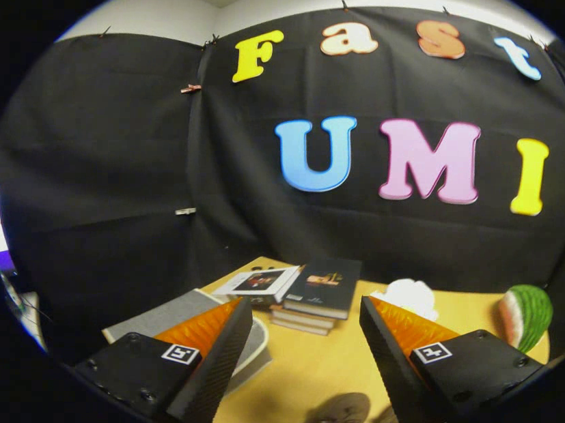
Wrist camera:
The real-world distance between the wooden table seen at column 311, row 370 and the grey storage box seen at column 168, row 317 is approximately 34.0 centimetres.
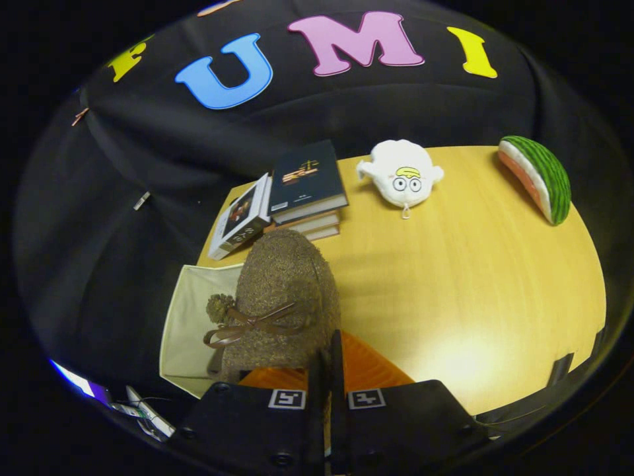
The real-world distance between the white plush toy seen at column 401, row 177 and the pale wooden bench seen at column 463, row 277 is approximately 25.9 centimetres.
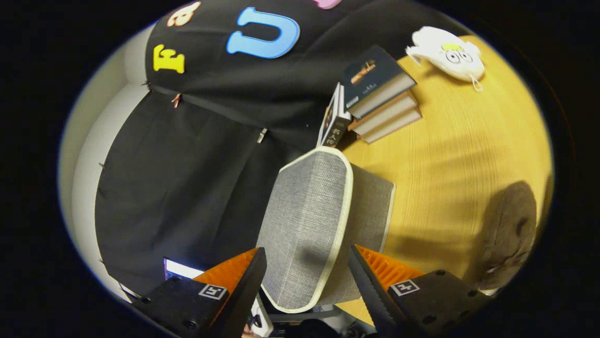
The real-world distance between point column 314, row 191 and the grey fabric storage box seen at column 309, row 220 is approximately 4.1 centimetres.
